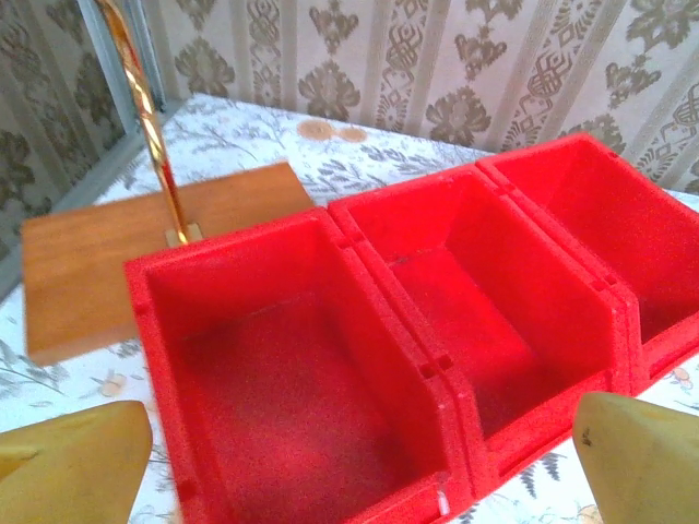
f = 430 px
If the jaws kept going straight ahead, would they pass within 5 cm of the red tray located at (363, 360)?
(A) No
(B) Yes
A
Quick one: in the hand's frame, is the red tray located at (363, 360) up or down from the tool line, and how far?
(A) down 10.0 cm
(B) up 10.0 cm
A
